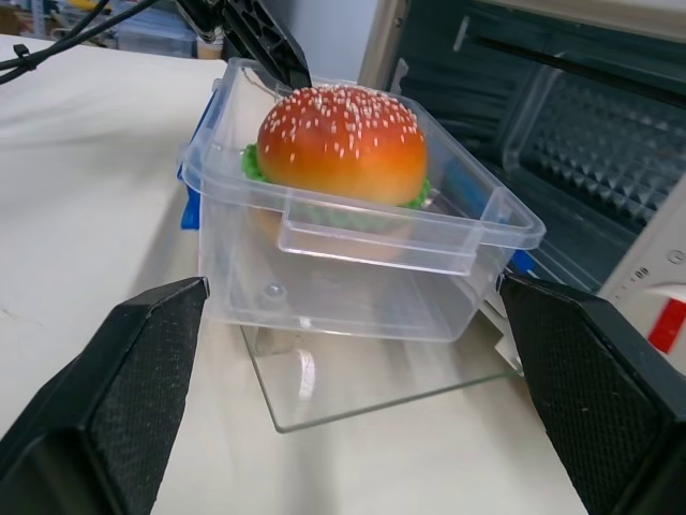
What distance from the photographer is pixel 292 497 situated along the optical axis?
0.16m

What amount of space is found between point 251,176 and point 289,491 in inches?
5.63

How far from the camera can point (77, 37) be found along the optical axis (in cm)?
35.1

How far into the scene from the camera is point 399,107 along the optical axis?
210mm

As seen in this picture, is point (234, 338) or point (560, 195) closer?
point (234, 338)

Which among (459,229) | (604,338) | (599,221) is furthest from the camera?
(599,221)

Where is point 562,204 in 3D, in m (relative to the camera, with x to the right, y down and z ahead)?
(0.220, -0.051, 0.411)

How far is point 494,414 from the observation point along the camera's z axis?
211 millimetres

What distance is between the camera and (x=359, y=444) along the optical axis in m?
0.18

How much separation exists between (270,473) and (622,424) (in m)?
0.14

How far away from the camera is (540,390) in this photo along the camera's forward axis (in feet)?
0.27

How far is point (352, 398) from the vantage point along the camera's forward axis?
20.3cm

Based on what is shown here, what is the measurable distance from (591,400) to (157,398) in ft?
0.24

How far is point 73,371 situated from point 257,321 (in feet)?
0.39

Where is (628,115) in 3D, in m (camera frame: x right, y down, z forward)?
(0.245, -0.119, 0.351)

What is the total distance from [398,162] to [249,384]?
0.414 ft

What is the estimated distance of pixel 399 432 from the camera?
0.19 metres

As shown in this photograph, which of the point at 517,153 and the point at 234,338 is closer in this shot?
the point at 234,338

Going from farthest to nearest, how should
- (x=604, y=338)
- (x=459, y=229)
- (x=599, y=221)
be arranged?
(x=599, y=221) > (x=459, y=229) > (x=604, y=338)

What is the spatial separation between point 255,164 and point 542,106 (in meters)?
0.34

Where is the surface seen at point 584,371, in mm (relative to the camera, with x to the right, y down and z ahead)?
(41, 19, 70)

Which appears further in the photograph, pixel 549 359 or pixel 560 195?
pixel 560 195

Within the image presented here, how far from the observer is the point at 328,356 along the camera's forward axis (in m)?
0.22
